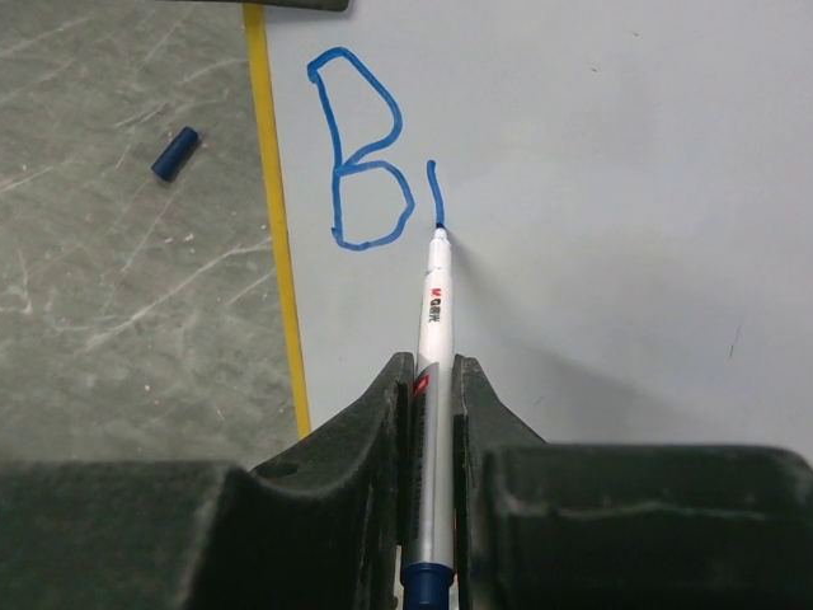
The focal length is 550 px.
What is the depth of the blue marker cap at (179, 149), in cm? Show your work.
Actual size: about 4.2 cm
Edges: (159, 177), (194, 130)
Size in the image = sqrt((194 - 159)^2 + (177 - 130)^2) = 59 px
Depth = focal length * actual size / size in the image = 550 * 4.2 / 59 = 39.2 cm
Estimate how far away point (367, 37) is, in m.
0.172
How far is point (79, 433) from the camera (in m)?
0.329
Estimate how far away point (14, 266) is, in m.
0.357
